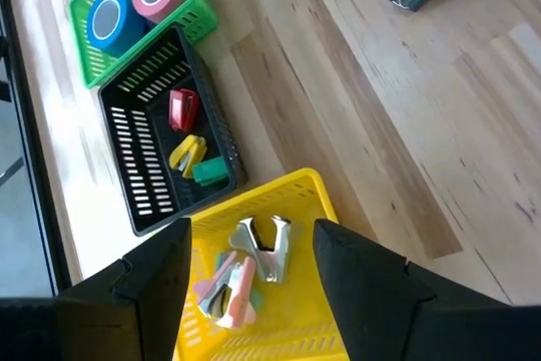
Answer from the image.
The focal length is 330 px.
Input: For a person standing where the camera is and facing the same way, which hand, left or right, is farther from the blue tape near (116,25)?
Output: right
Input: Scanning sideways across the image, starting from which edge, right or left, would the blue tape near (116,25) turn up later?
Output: right
